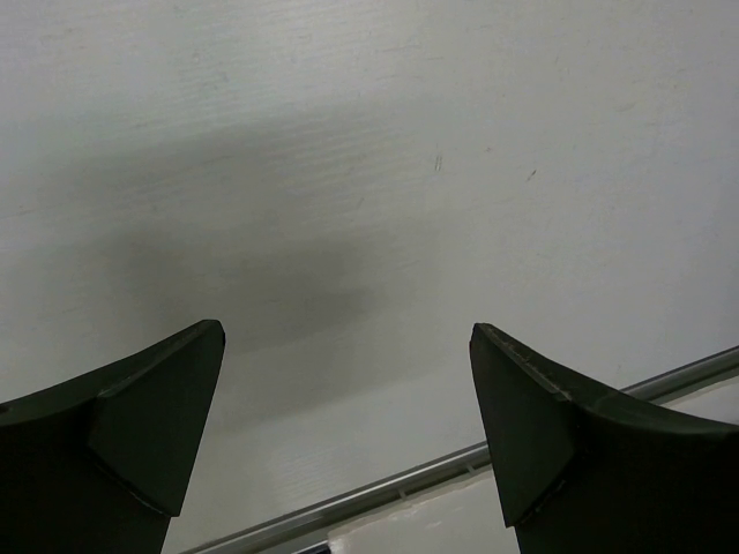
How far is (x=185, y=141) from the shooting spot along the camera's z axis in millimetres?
167

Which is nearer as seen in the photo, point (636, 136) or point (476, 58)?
point (476, 58)

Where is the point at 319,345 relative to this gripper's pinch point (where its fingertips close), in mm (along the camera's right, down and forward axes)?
(-16, 16, 81)

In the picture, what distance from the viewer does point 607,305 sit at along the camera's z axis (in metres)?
0.28

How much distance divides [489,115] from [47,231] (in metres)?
0.18

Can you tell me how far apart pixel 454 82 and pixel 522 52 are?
0.107ft

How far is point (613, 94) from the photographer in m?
0.21

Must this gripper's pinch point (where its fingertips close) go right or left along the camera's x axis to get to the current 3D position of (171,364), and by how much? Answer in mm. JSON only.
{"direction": "left", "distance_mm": 41}

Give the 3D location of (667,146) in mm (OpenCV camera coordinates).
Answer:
(163, -72, 237)

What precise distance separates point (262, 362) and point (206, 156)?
0.10 m

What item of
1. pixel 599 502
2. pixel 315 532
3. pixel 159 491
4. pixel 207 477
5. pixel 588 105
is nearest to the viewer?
pixel 599 502

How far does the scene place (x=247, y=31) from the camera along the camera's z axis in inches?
6.17

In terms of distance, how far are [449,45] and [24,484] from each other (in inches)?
7.41

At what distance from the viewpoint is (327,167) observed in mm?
188

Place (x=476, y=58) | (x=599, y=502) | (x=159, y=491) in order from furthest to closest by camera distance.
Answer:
(x=476, y=58) → (x=159, y=491) → (x=599, y=502)

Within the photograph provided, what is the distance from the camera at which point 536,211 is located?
232mm

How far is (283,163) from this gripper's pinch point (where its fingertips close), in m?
0.08

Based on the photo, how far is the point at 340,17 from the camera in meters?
0.16

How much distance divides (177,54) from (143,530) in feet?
0.47

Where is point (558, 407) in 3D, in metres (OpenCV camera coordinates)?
(0.036, 0.023, 0.081)

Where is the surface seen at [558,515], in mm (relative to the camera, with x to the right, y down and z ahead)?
(36, 43, 82)

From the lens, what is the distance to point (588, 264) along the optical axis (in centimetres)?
26.1

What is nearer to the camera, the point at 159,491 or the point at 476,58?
the point at 159,491

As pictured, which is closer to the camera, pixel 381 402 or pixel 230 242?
pixel 230 242

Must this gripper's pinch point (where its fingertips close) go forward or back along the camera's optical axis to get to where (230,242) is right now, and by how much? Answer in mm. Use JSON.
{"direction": "forward", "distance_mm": 41}

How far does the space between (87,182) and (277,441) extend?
162 mm

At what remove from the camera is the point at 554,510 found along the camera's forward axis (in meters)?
0.08
